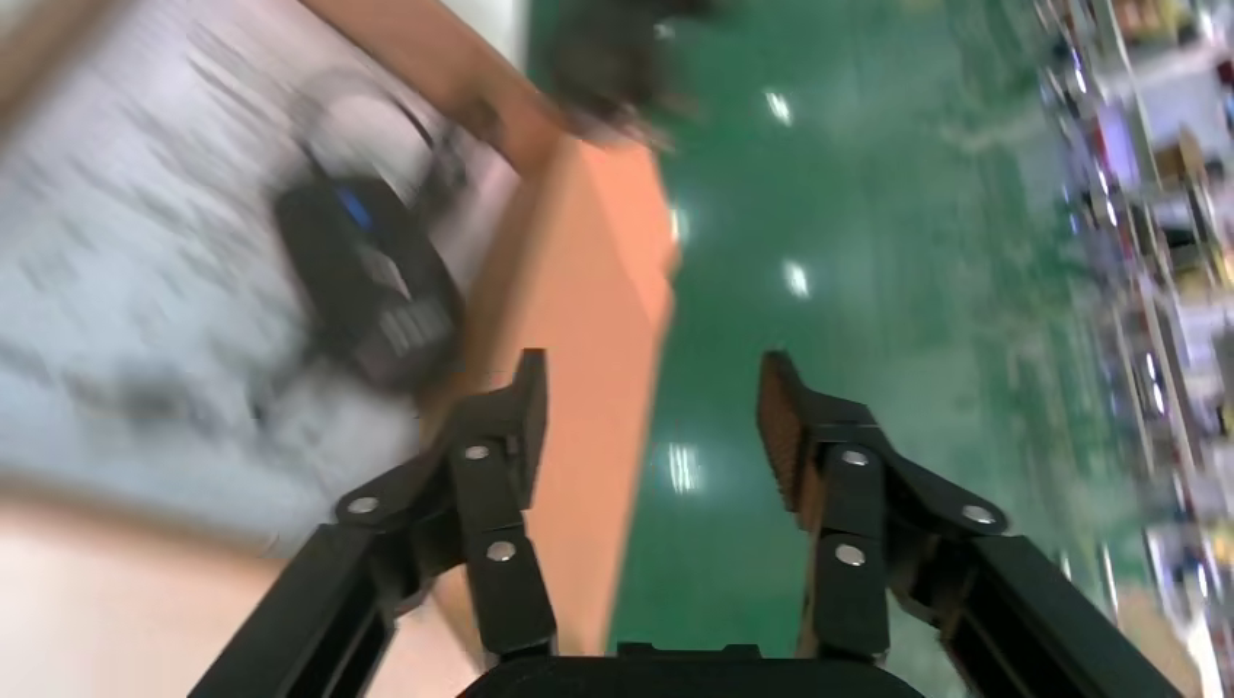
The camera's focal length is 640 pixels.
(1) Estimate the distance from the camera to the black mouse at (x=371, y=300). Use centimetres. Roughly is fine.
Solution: 26 centimeters
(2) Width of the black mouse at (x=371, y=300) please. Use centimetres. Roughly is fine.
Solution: 6 centimeters
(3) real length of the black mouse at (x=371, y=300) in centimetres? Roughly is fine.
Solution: 10 centimeters
